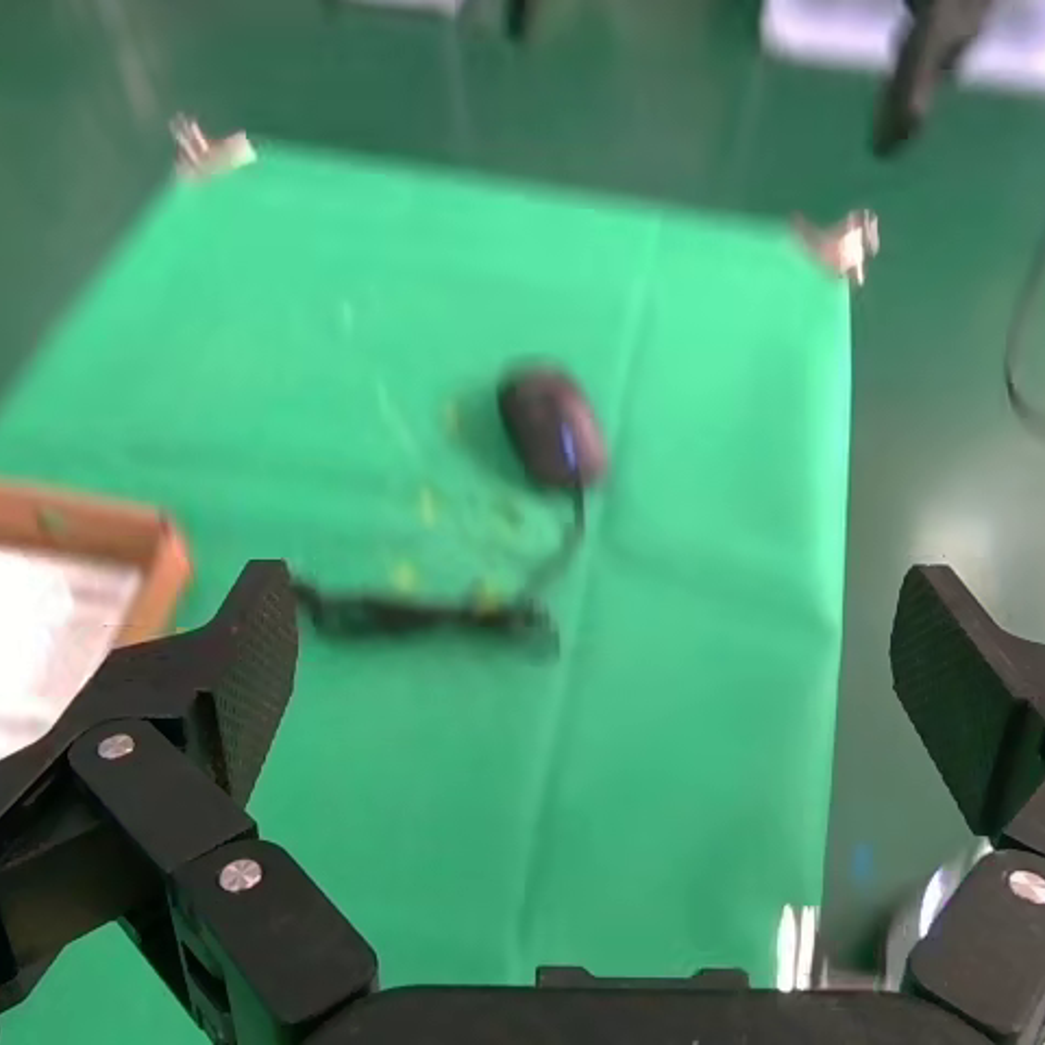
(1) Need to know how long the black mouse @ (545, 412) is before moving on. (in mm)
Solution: about 85 mm
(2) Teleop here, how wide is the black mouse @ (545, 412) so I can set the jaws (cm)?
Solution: about 5.4 cm
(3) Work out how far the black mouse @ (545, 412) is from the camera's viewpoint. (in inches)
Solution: about 23.1 in
